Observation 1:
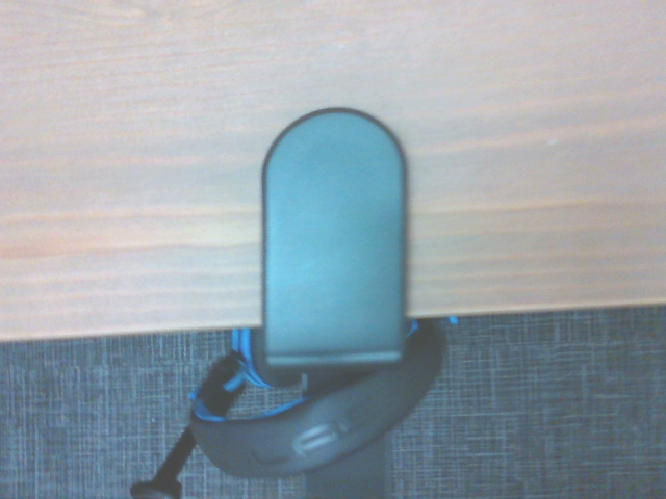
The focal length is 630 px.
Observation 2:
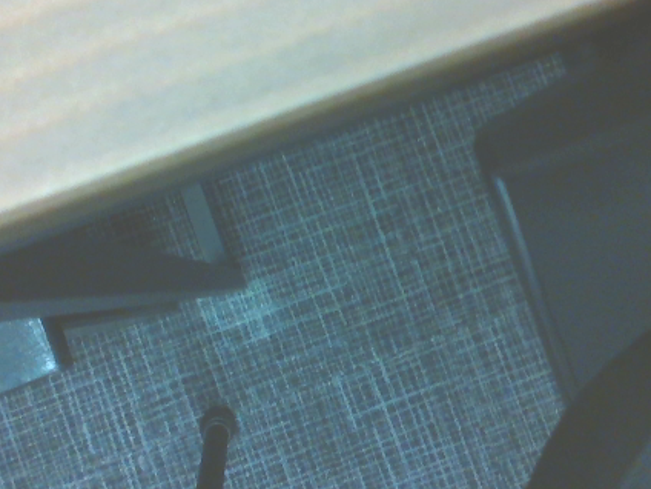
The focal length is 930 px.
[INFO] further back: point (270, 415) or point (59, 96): point (270, 415)
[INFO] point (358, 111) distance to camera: 89 mm
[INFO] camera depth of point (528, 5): 82 mm
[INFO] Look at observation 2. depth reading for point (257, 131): 83 mm
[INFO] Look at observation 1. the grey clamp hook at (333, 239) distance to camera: 164 mm
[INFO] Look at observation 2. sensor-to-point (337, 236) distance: 832 mm
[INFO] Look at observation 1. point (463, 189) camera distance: 169 mm
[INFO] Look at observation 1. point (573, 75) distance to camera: 166 mm
